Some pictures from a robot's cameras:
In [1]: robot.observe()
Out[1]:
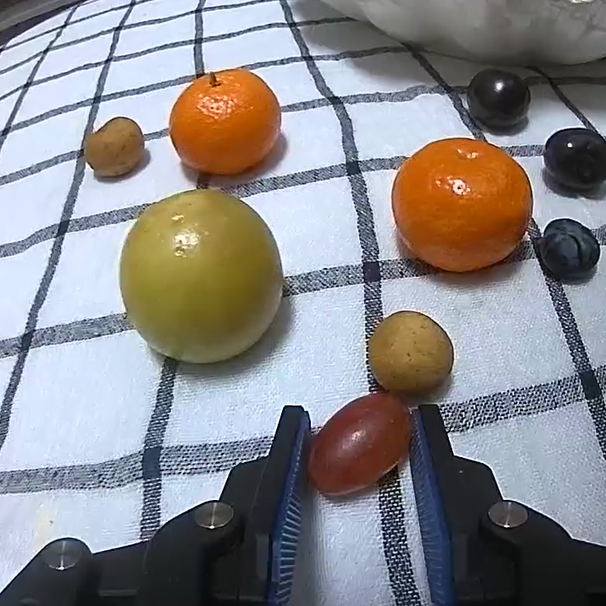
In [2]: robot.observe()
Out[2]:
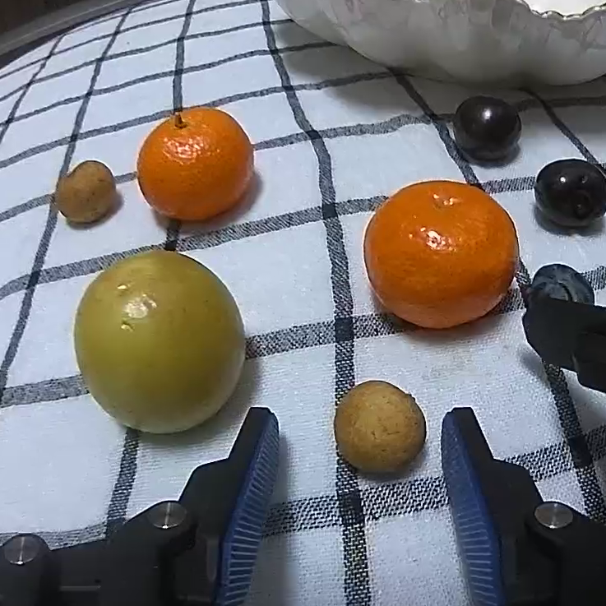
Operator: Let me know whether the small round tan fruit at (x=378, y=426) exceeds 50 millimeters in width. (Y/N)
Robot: N
